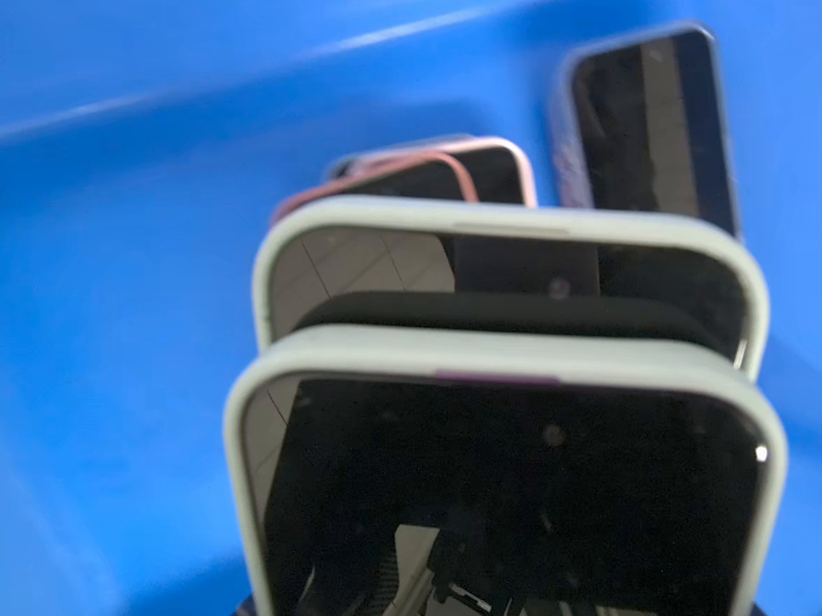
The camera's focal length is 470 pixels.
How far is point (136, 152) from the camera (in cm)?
17.9
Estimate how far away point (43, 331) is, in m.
0.178
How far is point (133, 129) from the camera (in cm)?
17.8
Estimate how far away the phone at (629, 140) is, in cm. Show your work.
Actual size: about 7.7 cm
Endpoints: (554, 151), (725, 127)
Apparent size = sqrt((725 - 554)^2 + (151 - 127)^2) = 173 px
Distance from the camera = focal length * actual size / apparent size = 470 * 7.7 / 173 = 20.9 cm
